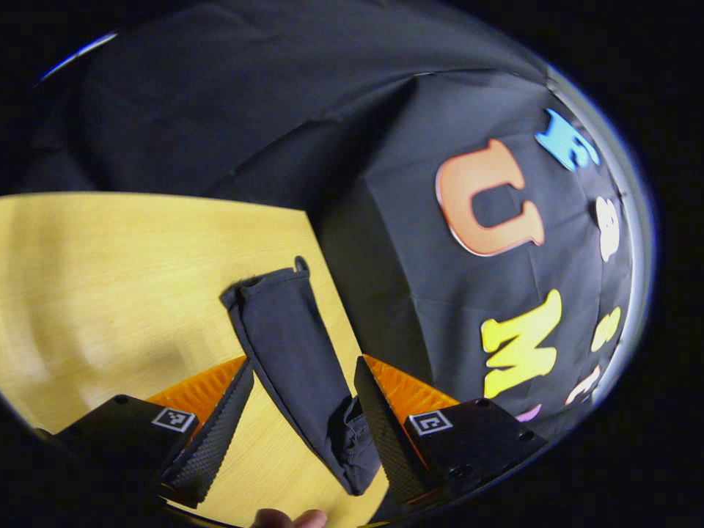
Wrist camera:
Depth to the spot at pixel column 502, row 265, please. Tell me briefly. 54.5cm.
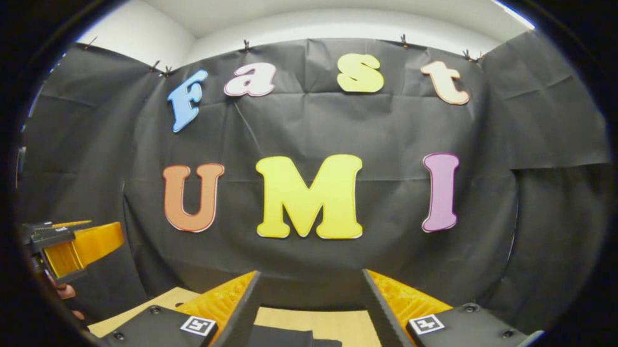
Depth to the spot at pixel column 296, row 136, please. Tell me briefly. 66.0cm.
